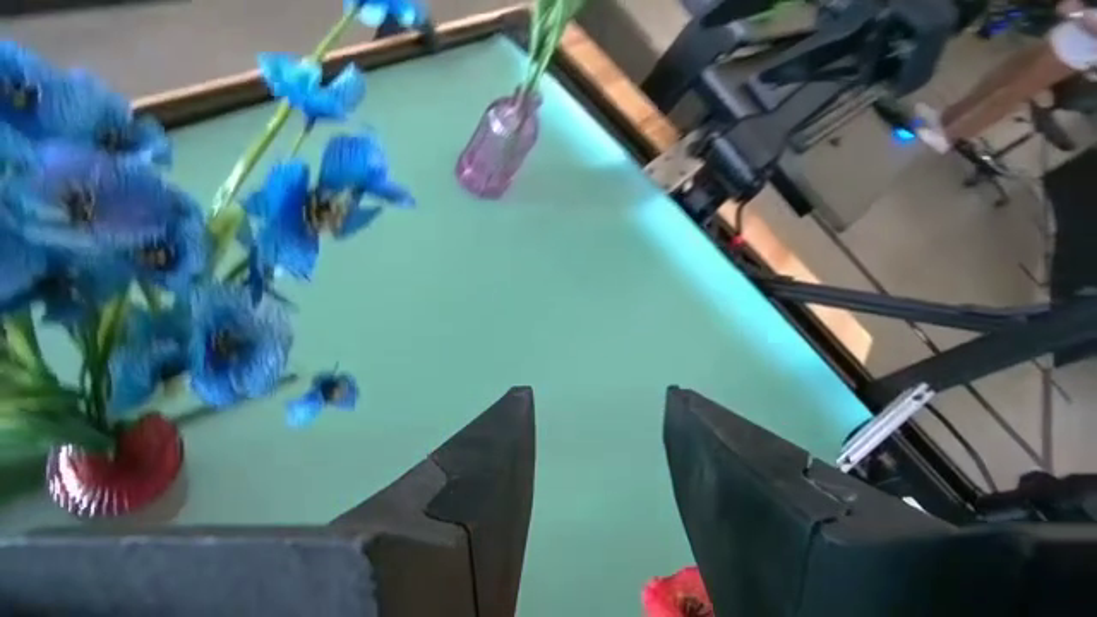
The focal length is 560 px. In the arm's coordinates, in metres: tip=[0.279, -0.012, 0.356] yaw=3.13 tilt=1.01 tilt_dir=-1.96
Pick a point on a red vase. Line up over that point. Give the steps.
Red vase: pixel (100, 485)
Spot straight below the gripper: (299, 588)
Offset right in the image ≈ -0.117 m
Offset up in the image ≈ 0.032 m
Image right, in the arm's axes = (cos(yaw), sin(yaw)) = (cos(3.13), sin(3.13)) = (-1.000, 0.012)
Image up, in the arm's axes = (-sin(yaw), cos(yaw)) = (-0.012, -1.000)
Move = offset right × image right + offset up × image up = -0.117 × (-1.000, 0.012) + 0.032 × (-0.012, -1.000) = (0.117, -0.033) m
Goal = tip + move = (0.279, -0.012) + (0.117, -0.033) = (0.396, -0.045) m
Length of the move = √(0.117² + (-0.033)²) = 0.122 m
Lined up to begin with (within 0.02 m)? 0.122 ≥ 0.02, so no
